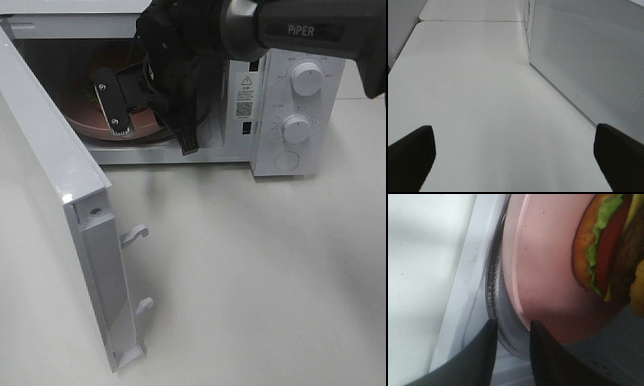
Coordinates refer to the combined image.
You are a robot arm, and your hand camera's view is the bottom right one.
[request] Find the left/right offset of the burger at (606,254) relative to the tips of the gripper. Answer in m. Answer in a sentence.
[reply] The lateral shift required before the jaws line up with the burger at (606,254) is 0.068 meters right.
[request] How far is it from the fingertips to the round pink plate at (548,274)? Answer in m. Answer in a sentence.
[reply] The straight-line distance between the gripper tips and the round pink plate at (548,274) is 0.074 meters.
[request] How far forward until the jaws are level with the burger at (606,254)? Answer in m. Answer in a sentence.
[reply] The remaining forward travel before the fingers are even with the burger at (606,254) is 0.045 meters.
